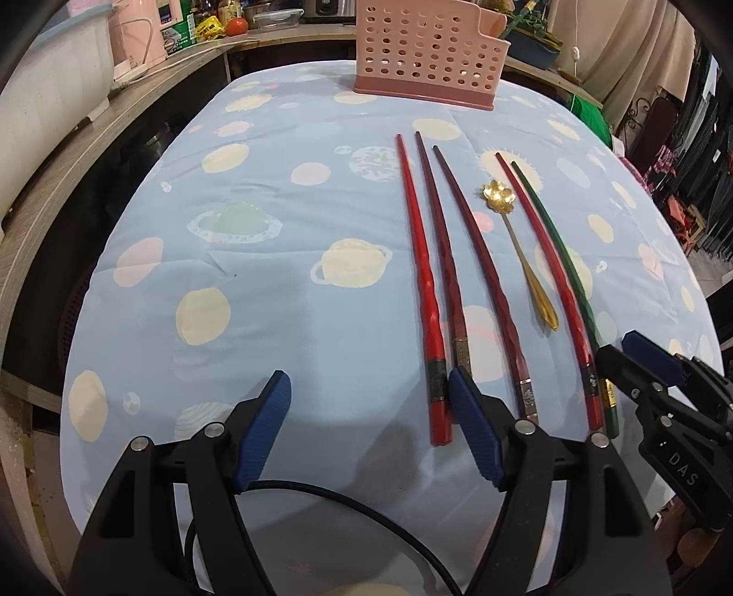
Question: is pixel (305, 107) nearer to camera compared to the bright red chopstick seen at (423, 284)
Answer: No.

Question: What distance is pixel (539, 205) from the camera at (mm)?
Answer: 190 mm.

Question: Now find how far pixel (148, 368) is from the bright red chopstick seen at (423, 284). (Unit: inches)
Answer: 6.3 in.

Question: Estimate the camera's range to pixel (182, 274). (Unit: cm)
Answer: 14.7 cm.

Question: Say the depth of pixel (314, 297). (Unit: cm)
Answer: 14.4 cm.

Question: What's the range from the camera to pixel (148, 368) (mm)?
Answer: 117 mm.

